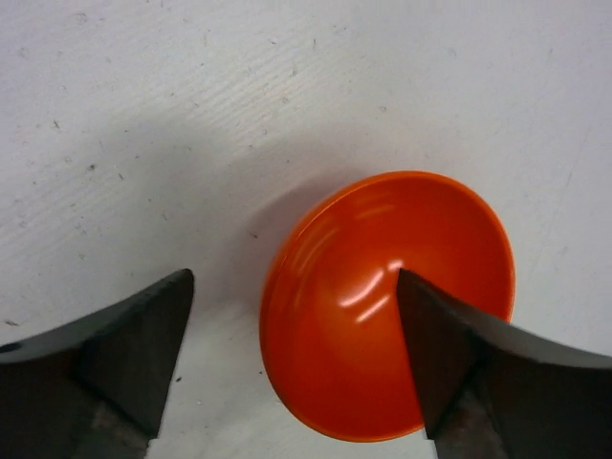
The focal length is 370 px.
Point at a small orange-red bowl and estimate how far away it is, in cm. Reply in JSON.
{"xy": [387, 306], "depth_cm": 18.8}
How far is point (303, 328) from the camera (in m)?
0.158
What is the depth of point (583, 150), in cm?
23.5
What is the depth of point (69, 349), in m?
0.074
